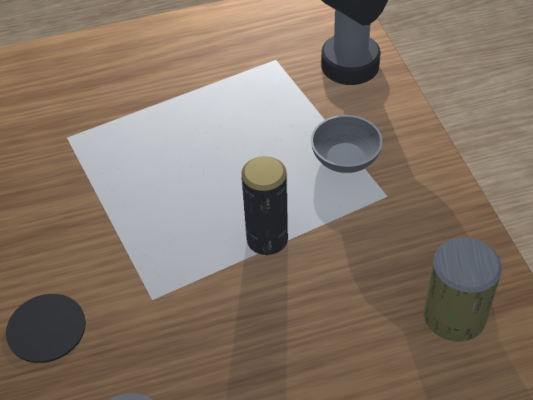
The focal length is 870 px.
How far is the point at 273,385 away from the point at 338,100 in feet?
1.551

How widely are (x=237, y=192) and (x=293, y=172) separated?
3.27 inches

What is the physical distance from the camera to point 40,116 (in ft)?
4.175

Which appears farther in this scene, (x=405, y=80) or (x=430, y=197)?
(x=405, y=80)

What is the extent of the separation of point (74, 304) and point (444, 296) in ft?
1.449

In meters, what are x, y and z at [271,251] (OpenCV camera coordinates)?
(0.007, 0.064, 1.086)

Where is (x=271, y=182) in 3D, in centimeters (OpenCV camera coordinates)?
(0.5, -2.1, 99.7)

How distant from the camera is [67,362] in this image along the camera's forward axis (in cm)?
100.6

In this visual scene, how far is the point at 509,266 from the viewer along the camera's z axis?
3.524 feet

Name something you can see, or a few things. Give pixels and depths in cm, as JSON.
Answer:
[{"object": "bowl", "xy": [346, 143], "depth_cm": 121.1}]

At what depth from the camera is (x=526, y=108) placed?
2564 mm

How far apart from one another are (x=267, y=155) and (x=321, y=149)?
76mm

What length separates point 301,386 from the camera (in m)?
0.977

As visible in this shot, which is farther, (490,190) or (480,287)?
(490,190)

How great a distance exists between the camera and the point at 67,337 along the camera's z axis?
1023mm

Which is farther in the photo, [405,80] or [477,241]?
[405,80]

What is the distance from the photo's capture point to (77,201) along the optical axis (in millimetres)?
1165

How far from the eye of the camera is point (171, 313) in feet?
3.428
